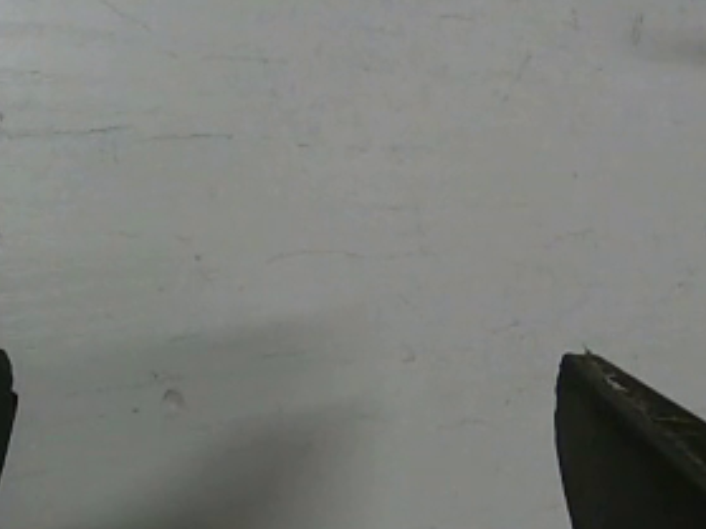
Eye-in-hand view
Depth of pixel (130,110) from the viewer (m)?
0.155 m
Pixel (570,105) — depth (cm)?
22.2 cm
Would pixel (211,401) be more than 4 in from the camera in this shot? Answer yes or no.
yes
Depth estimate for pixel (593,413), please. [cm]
13.0 cm
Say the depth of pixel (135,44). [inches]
6.1 in
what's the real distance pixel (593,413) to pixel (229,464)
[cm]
7.3 cm
